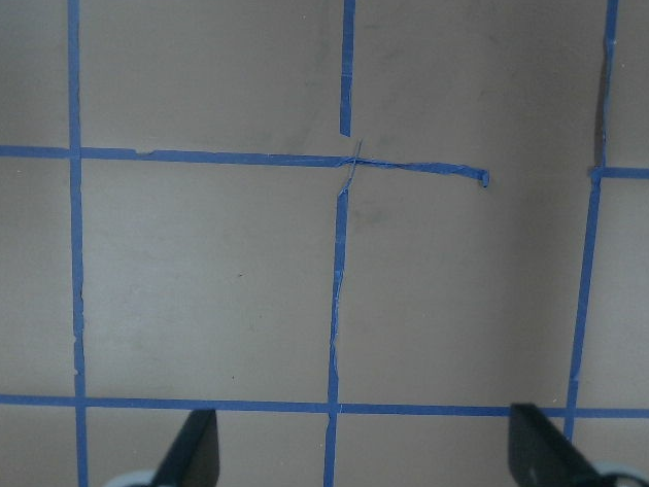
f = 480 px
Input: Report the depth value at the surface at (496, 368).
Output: Around 47.2 cm
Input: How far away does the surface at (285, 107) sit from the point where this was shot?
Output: Around 43.5 cm
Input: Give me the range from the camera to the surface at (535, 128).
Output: Around 44.0 cm
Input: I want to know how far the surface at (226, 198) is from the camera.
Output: Around 44.5 cm
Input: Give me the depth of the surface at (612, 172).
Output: Around 44.7 cm
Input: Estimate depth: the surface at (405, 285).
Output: Around 45.9 cm
